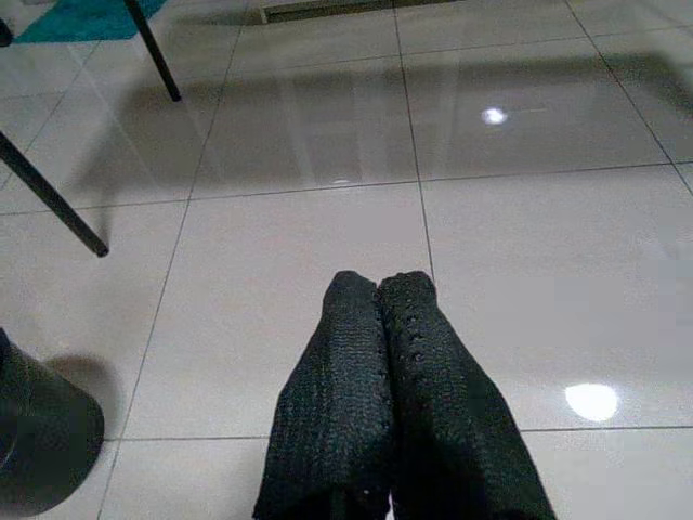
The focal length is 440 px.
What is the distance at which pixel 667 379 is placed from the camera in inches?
26.81

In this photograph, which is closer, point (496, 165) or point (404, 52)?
point (496, 165)

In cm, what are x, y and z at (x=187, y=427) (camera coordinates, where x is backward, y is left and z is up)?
(-72.0, 26.2, -28.5)

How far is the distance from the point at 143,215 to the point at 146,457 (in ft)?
1.75

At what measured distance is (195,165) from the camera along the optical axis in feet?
3.54

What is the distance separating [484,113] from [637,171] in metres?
0.36

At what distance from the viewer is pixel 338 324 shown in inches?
2.71

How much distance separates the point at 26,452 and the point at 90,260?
0.46m

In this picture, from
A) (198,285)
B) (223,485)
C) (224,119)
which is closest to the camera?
(223,485)

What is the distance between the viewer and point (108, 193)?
105.2 cm

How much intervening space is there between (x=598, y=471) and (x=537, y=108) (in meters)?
0.82

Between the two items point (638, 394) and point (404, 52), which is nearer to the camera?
point (638, 394)

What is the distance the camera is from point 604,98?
1074 mm

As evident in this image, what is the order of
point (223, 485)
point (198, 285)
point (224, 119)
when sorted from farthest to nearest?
point (224, 119) → point (198, 285) → point (223, 485)

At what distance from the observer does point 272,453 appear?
57mm

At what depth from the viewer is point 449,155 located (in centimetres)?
101.5

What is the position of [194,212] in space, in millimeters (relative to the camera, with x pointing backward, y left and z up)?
(-988, 343, 97)

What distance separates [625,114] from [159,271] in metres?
1.13

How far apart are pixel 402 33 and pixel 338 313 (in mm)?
1454

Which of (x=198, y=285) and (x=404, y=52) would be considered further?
(x=404, y=52)

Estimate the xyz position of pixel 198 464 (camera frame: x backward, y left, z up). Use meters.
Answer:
(-0.686, 0.232, -0.330)

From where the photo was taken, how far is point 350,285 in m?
0.08

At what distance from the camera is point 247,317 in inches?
32.45
